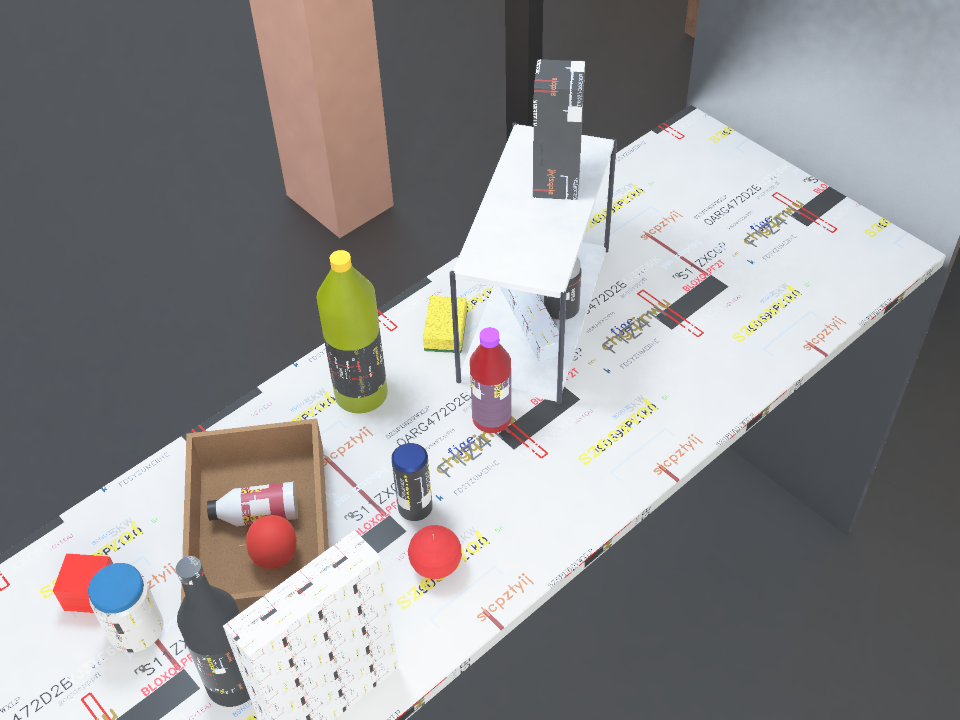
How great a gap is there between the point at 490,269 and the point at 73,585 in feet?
2.463

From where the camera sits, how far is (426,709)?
102.91 inches

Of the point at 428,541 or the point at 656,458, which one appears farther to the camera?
the point at 656,458

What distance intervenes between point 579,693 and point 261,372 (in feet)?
3.998

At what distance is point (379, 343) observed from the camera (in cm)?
189.7

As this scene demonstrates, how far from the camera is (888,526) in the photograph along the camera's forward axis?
2.884 m

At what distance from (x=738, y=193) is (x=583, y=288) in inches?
15.65

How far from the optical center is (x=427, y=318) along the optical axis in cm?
206.2

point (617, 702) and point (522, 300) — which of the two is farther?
point (617, 702)

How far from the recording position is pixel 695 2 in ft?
13.380

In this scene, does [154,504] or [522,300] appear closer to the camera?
[154,504]

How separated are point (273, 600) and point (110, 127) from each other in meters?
2.876

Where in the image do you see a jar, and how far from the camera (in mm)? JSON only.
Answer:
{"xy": [125, 607], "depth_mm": 1623}

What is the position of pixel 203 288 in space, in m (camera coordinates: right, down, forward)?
(-0.784, -0.203, 3.453)

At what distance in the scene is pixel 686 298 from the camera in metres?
2.126

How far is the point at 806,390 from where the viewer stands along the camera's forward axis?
2.691 meters

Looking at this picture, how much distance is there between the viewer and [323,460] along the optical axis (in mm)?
1911

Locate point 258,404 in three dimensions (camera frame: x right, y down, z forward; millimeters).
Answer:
(-363, 73, 1995)
